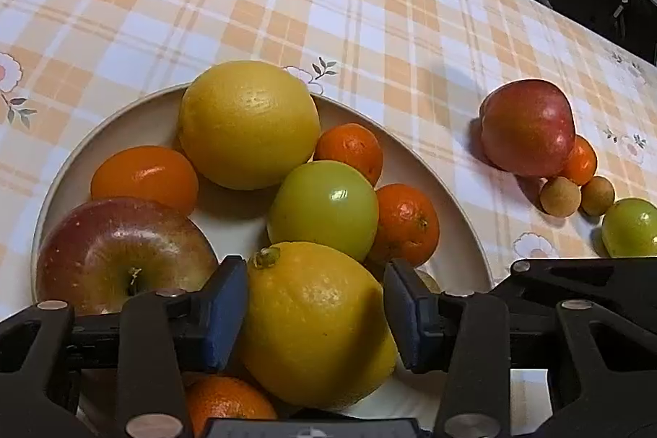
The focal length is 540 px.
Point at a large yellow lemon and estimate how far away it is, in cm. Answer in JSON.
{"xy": [250, 123], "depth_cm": 20.8}
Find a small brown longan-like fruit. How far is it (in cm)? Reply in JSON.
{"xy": [559, 198], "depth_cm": 31.2}
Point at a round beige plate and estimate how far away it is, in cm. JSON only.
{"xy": [230, 218], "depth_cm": 23.2}
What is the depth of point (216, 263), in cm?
15.7
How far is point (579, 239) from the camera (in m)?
0.322
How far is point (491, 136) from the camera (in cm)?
31.4
